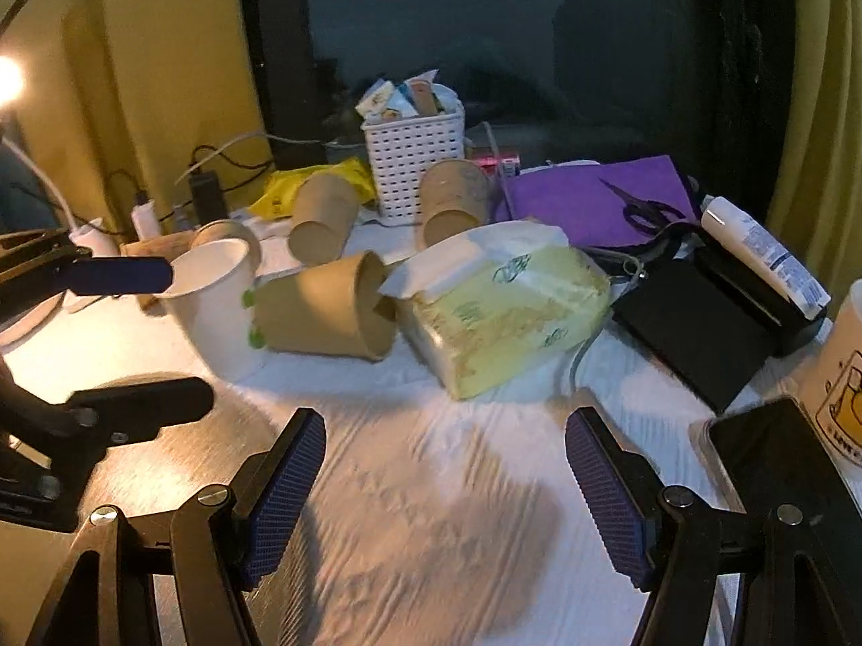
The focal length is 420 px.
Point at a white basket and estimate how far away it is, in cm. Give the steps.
Location: (408, 146)
Edge pixels: (372, 172), (463, 154)
Span in pixels = √((463 − 372)² + (172 − 154)²) = 93 px
Actual span ≈ 9.4 cm
Depth = focal length × actual span / span in pixels = 420 × 9.4 / 93 = 42.5 cm
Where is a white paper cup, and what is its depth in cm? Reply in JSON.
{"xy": [213, 337], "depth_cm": 23.7}
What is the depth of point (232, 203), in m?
0.457
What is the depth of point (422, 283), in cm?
23.7
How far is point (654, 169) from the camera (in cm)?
38.5
